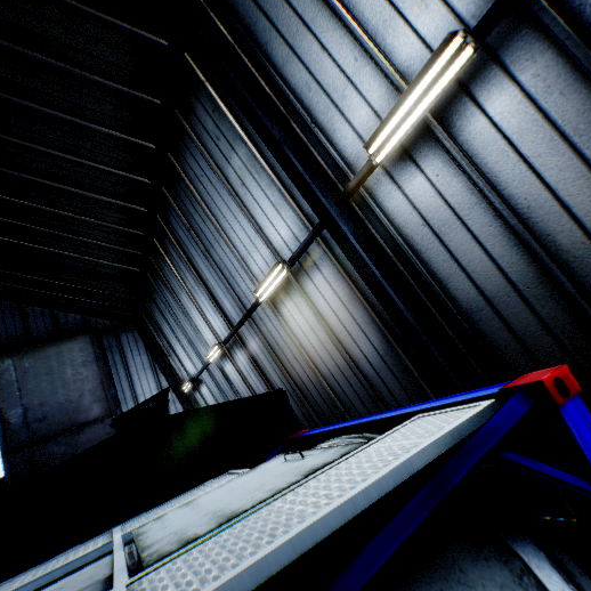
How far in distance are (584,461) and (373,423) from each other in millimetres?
1312

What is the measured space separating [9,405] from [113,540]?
704 inches

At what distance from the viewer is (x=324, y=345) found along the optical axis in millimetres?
8492

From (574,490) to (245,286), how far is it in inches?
352

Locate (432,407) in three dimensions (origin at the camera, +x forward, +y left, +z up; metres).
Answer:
(2.21, -0.82, -0.67)

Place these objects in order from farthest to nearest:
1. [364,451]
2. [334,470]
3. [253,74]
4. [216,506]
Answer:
1. [253,74]
2. [216,506]
3. [364,451]
4. [334,470]

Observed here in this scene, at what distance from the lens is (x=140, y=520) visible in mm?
2819

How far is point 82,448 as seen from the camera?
53.4ft

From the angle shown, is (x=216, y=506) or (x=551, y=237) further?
(x=551, y=237)

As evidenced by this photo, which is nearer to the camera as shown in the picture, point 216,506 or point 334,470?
point 334,470

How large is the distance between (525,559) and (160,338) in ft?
63.3

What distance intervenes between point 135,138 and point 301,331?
22.6 ft

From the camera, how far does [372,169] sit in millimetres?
5516

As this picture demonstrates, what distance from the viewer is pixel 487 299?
5.20m

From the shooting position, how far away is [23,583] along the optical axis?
2.22 meters

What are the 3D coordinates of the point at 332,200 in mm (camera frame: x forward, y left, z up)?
(6184, -614, 1601)

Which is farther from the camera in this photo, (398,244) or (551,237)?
(398,244)

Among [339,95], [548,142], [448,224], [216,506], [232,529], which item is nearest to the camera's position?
[232,529]

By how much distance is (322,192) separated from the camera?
243 inches

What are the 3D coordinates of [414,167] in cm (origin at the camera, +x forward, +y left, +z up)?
(518, -166, 179)

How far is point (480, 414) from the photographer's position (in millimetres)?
1744

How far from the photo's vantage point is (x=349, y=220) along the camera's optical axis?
615cm

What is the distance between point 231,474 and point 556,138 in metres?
4.73
